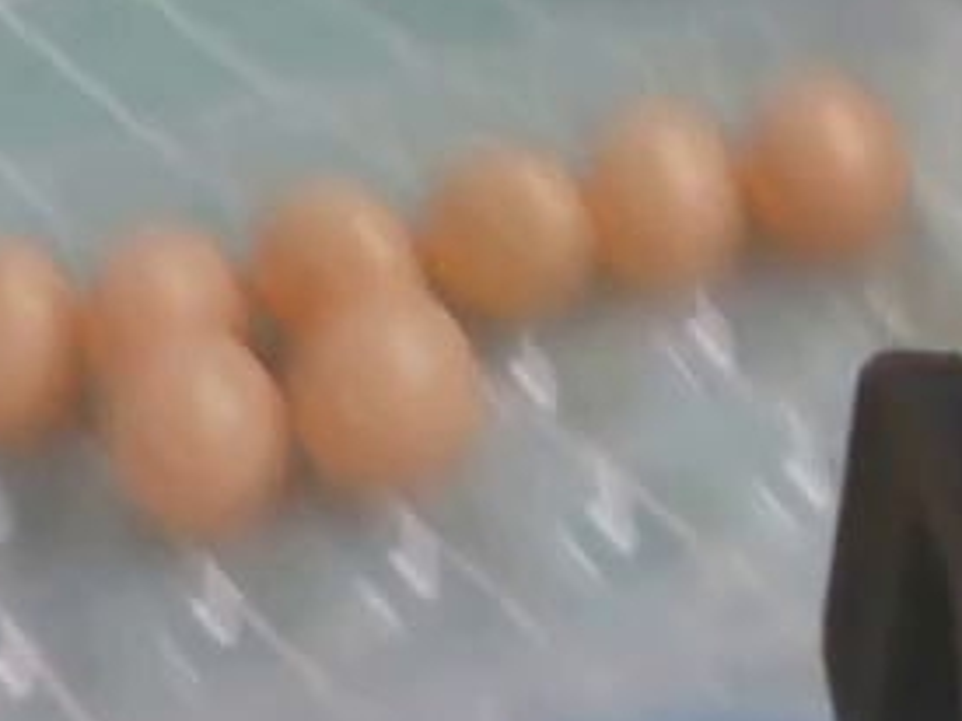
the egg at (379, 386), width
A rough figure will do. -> About 2 inches
